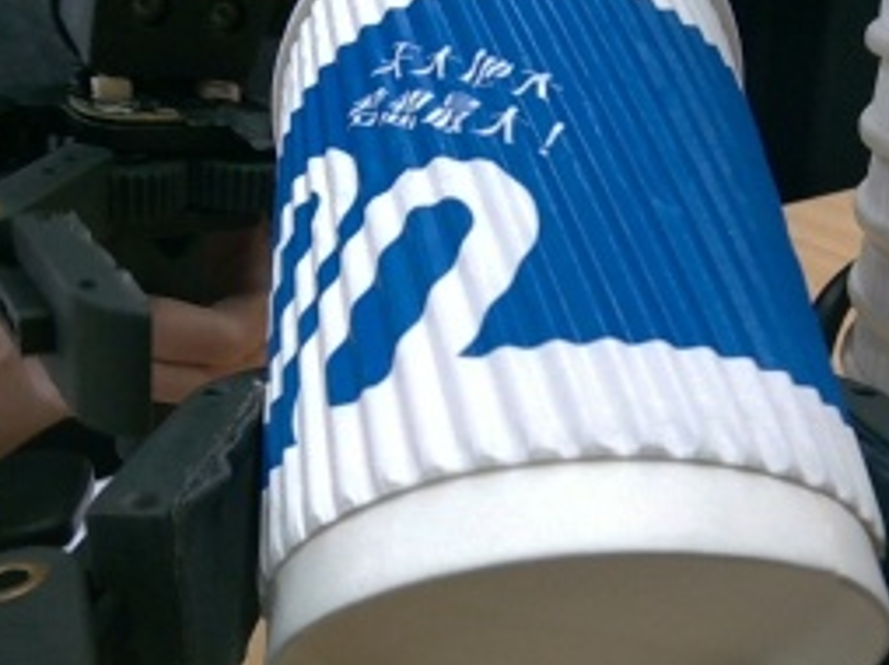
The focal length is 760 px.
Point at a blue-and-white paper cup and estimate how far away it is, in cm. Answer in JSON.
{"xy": [575, 530], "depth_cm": 5.6}
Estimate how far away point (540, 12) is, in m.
0.082
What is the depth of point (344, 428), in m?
0.066
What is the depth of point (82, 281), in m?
0.129
